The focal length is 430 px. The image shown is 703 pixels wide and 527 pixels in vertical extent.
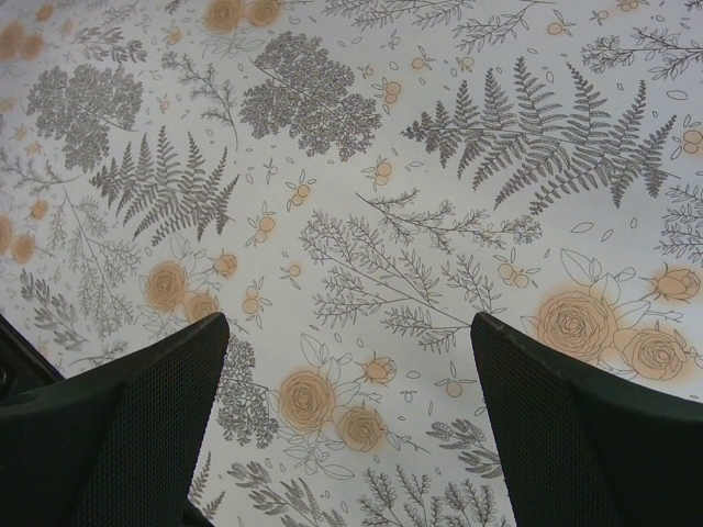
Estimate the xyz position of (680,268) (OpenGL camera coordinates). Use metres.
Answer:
(0.177, 0.000, -0.230)

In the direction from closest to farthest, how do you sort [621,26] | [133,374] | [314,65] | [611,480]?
1. [611,480]
2. [133,374]
3. [621,26]
4. [314,65]

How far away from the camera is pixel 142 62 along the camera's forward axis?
0.388 m

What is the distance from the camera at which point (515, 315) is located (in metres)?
0.253

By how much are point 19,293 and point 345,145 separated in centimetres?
33.1

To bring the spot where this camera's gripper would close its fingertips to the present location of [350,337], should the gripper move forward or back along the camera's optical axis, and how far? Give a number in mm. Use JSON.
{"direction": "forward", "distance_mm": 134}

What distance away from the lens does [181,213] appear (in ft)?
1.132

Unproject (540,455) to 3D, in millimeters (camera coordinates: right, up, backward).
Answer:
(42, -41, -94)

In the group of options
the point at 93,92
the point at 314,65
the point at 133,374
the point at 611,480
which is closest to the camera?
the point at 611,480

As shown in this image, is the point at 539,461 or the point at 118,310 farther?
the point at 118,310

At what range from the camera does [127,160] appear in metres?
0.374

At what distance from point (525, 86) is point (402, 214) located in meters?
0.112

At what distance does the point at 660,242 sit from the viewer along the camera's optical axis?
235mm

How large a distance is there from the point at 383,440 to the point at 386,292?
3.62 inches

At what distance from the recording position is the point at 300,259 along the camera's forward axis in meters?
0.304

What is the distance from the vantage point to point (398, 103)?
11.78 inches

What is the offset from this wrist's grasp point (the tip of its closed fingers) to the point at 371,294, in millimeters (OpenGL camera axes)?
(14, 2, -134)

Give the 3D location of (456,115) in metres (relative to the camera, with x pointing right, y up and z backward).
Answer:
(0.069, 0.101, -0.284)

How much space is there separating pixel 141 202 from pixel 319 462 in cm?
25.3

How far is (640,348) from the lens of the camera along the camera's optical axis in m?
0.230

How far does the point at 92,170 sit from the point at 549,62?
0.380 meters

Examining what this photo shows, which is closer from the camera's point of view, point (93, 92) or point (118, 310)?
point (118, 310)

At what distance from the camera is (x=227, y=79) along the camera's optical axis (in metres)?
0.352

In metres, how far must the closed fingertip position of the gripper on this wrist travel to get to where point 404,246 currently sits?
0.141

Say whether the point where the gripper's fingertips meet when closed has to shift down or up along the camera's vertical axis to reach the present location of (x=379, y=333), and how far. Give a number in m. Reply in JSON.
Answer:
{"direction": "down", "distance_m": 0.023}

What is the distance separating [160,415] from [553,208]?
0.779 ft

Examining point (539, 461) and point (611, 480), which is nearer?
point (611, 480)
